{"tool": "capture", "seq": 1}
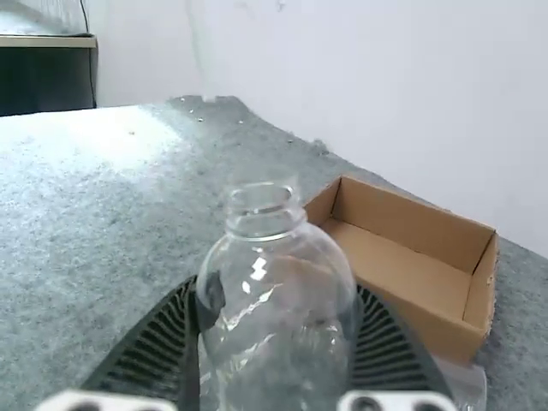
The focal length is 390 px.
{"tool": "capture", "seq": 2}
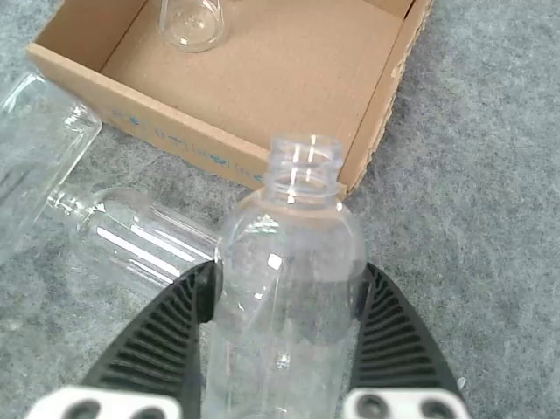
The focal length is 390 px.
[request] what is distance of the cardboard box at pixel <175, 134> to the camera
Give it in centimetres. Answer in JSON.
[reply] {"estimate_cm": 20.7}
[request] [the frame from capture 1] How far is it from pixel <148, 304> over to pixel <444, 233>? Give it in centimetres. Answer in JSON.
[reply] {"estimate_cm": 28.7}
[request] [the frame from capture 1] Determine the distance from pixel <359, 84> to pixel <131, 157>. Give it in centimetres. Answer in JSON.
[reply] {"estimate_cm": 34.0}
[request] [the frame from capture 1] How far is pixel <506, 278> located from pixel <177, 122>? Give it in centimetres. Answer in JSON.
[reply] {"estimate_cm": 48.9}
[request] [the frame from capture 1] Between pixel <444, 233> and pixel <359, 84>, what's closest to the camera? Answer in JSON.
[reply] {"estimate": "pixel <444, 233>"}
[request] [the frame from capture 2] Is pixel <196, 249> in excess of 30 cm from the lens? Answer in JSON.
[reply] {"estimate": false}
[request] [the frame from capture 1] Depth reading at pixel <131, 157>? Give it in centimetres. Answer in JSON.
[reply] {"estimate_cm": 48.1}
